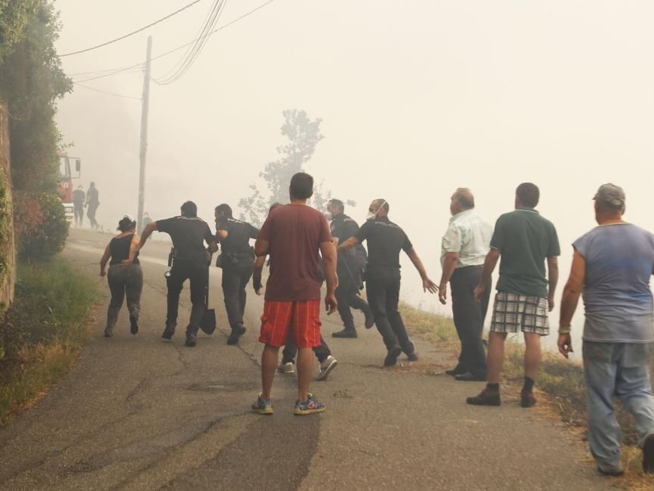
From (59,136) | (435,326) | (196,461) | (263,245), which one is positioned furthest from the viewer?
(59,136)

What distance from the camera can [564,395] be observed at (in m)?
7.84

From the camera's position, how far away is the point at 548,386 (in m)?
8.29

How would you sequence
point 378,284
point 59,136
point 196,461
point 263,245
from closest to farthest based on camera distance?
point 196,461
point 263,245
point 378,284
point 59,136

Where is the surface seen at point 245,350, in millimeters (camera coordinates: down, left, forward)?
(1415, 1104, 10056)

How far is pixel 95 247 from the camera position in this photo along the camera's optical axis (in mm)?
22836

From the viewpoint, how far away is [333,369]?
28.1ft

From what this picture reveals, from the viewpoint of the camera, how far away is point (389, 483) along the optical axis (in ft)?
15.2

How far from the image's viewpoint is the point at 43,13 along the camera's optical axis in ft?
46.1

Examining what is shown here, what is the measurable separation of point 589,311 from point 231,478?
8.77 ft

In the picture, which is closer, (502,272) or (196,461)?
(196,461)

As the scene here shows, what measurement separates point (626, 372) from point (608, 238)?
0.92 meters

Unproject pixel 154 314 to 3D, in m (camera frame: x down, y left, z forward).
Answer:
(1.18, 2.95, 12.72)

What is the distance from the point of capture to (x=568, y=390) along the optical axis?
26.9 ft

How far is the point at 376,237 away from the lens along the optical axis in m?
9.21

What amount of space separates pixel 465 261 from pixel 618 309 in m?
3.38

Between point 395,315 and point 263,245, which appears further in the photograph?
point 395,315

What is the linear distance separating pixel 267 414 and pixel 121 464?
1.62m

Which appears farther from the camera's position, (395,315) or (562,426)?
(395,315)

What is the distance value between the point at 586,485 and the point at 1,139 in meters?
9.51

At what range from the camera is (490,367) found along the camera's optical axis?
22.9 feet

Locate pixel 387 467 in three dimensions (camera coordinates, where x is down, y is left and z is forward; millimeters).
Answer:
(1483, -406, 4962)

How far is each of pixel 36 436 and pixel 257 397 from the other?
2.09m
